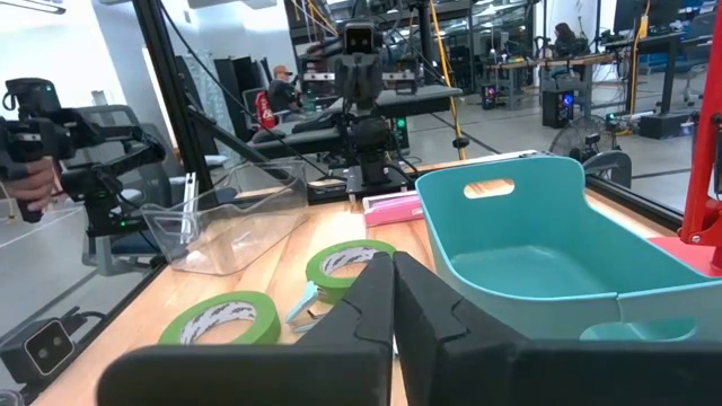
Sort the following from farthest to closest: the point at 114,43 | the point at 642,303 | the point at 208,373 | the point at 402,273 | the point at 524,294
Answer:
the point at 114,43
the point at 524,294
the point at 642,303
the point at 402,273
the point at 208,373

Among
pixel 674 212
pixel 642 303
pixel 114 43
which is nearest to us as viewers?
pixel 642 303

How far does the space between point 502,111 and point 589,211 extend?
18.412 ft

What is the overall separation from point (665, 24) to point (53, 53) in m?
6.139

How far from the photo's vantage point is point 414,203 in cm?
63.7

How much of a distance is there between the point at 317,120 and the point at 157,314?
3.459 feet

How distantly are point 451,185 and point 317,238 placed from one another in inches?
10.28

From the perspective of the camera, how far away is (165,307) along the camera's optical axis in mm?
480

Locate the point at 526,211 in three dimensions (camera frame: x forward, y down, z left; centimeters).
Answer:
(44.3, 0.7, -20.2)

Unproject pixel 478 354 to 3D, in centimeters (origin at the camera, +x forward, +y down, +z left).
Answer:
(5.2, 2.1, -1.7)

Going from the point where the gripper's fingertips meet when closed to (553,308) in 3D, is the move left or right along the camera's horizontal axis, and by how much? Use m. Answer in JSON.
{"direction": "right", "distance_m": 0.092}

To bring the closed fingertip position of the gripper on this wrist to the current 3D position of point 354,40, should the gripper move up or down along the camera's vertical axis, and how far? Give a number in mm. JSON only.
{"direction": "up", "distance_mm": 281}

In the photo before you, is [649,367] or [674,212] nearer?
[649,367]

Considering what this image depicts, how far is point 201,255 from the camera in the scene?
53.5cm

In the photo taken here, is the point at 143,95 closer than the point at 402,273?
No

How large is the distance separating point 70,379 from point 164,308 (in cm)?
12.1

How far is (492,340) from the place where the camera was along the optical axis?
59 millimetres

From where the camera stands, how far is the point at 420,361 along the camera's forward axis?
0.244ft

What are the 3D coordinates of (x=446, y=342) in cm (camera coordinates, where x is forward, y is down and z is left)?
(6.0, 2.3, -1.4)

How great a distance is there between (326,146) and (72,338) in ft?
3.186

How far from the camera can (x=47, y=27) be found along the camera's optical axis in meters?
3.673

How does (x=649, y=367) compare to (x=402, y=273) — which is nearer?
(x=649, y=367)

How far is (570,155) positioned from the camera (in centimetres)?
261.5

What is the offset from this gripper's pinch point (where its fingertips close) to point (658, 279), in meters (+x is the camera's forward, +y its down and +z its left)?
(0.163, 0.037, -0.214)

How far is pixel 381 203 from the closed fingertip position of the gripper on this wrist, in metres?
0.563

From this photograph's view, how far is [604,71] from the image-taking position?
4.624 meters

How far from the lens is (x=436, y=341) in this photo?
0.064 metres
